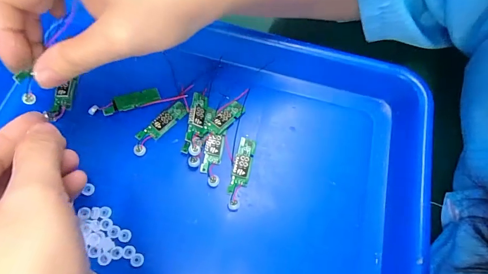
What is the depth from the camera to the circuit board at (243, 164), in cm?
23.3
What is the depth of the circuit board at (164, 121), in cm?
24.2
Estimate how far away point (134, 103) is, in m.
0.24
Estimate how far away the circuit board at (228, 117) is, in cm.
24.5
